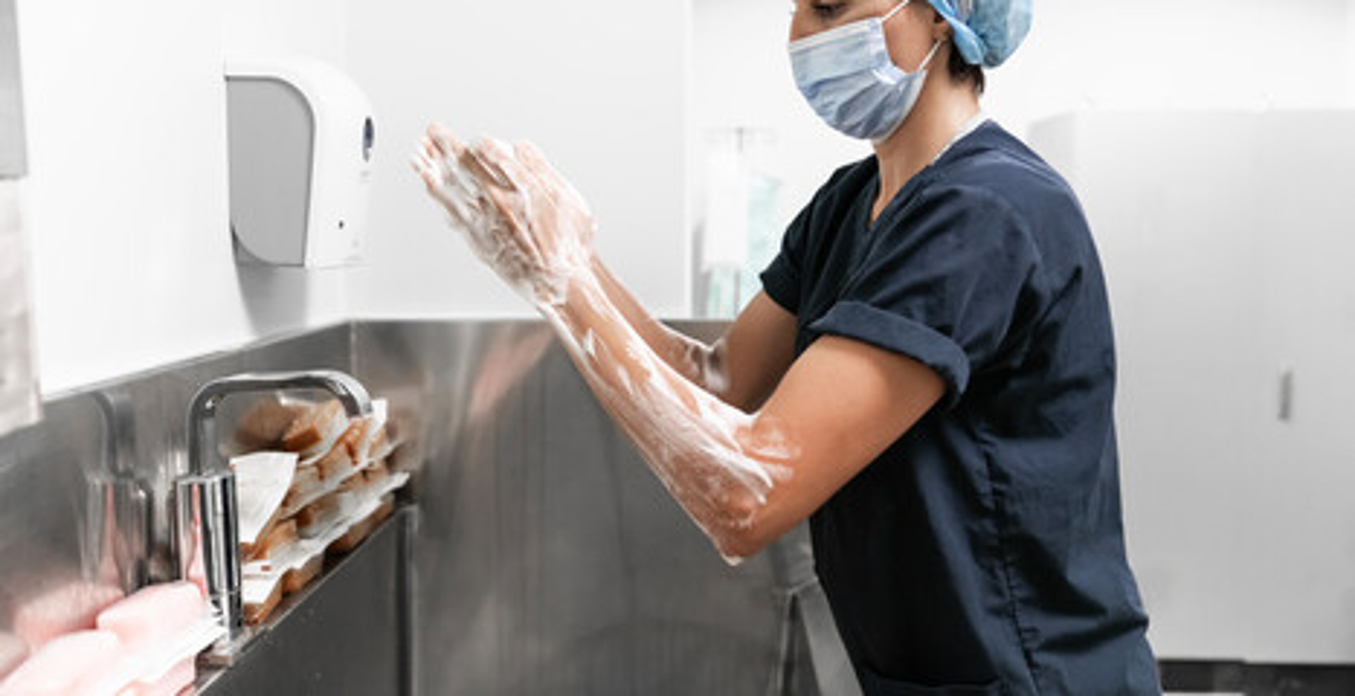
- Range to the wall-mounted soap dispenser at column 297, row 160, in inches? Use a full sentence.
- Along the camera's viewing axis, the wall-mounted soap dispenser at column 297, row 160 is 82.1 in out.
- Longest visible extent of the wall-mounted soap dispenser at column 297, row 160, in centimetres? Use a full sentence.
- At full length, the wall-mounted soap dispenser at column 297, row 160 measures close to 23.0 cm.
